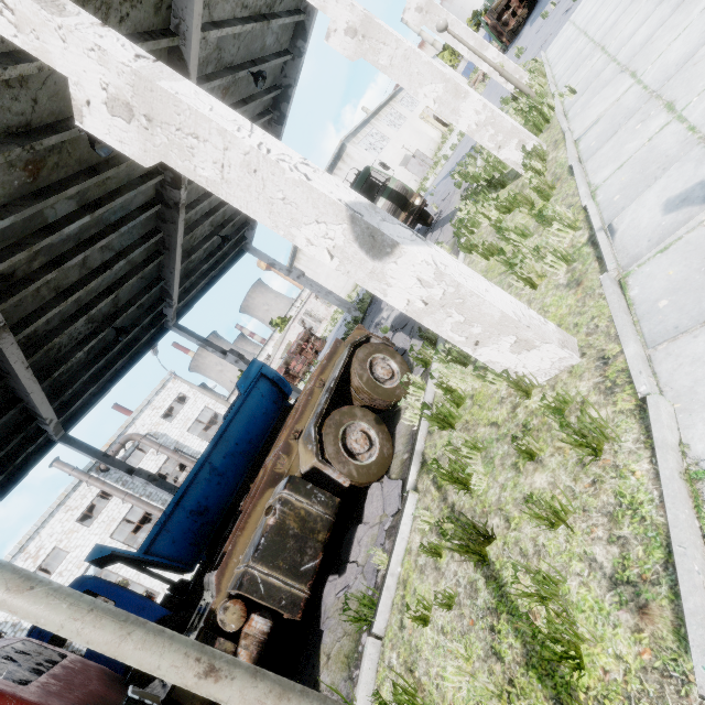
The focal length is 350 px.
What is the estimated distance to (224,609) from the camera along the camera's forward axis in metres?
4.12

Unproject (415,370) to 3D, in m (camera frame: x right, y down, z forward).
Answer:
(1.25, 0.36, 6.97)

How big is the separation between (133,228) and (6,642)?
10285 mm

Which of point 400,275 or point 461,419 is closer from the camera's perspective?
point 400,275

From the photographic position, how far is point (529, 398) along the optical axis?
3.54 meters

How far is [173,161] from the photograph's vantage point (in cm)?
304

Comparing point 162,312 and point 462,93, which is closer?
point 462,93

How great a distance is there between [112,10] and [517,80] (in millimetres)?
9502

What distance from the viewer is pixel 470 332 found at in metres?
3.33

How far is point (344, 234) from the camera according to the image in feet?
9.90

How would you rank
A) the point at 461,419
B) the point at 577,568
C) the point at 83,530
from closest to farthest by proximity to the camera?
the point at 577,568, the point at 461,419, the point at 83,530

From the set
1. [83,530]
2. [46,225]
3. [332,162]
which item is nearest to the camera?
[46,225]

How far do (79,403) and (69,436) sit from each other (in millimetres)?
1340

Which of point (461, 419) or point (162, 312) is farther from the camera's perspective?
point (162, 312)

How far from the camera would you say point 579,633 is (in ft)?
6.30

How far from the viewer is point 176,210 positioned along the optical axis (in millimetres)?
11141

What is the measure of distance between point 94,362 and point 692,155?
15.2 metres

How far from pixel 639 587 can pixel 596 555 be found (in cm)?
28

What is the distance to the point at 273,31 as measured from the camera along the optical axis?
1162 cm

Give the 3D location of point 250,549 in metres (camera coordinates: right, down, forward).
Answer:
(-1.27, 2.45, 4.39)

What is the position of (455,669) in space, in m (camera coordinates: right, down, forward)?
(0.73, 2.25, 2.50)

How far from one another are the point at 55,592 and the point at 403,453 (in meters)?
4.84

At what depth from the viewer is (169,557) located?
7.88m
